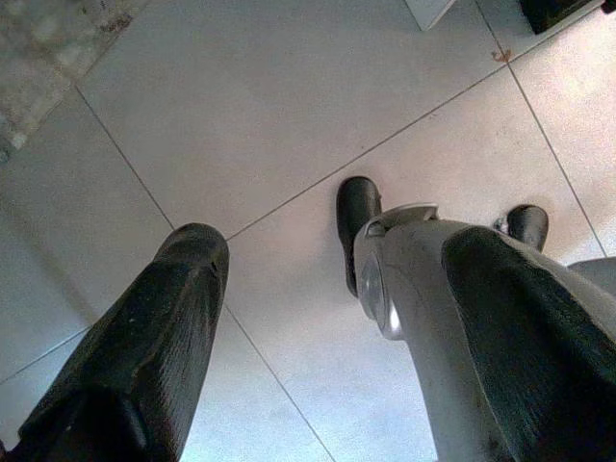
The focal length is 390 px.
In the comparison between pixel (474, 249) and pixel (291, 75), the closer to the camera is pixel (474, 249).
Along the camera's viewing axis, pixel (316, 67) is 57.4 centimetres out.
The depth gap between pixel (533, 268) and the farther pixel (322, 177) is 53.3 centimetres.
Pixel (213, 93) sits 59.1 centimetres from the camera.
The depth of pixel (123, 158) is 62.2 centimetres.
